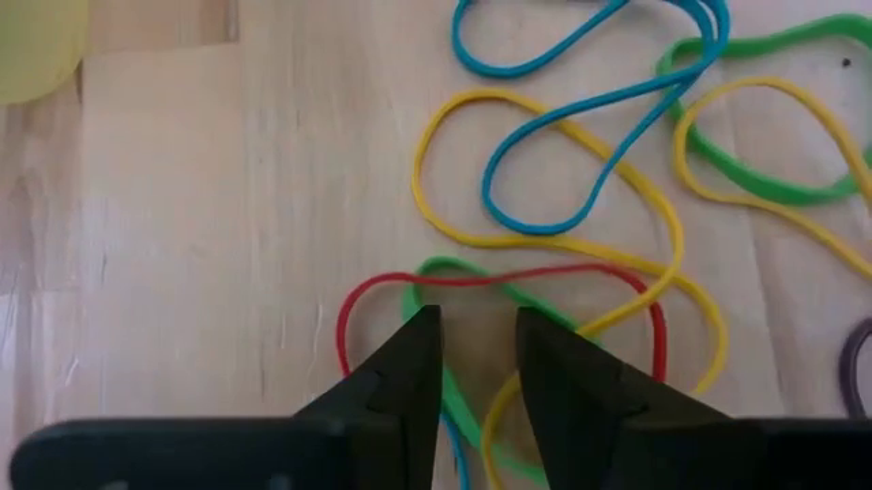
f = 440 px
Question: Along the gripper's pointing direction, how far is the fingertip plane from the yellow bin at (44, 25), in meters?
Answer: 0.023 meters

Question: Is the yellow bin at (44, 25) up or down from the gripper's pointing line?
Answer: up

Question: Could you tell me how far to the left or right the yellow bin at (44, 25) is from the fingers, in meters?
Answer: left 0.108 meters

